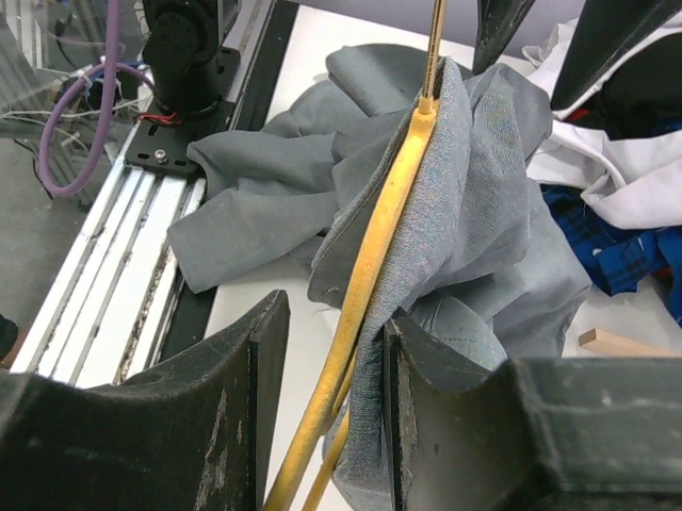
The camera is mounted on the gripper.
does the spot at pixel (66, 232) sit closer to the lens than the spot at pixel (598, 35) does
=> No
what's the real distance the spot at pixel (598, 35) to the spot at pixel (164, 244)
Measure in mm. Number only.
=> 349
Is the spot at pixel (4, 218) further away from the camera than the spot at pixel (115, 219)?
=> Yes
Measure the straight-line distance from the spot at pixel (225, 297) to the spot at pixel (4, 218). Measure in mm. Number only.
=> 1186
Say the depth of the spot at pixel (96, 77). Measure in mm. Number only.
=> 454
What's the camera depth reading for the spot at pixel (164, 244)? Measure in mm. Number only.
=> 371
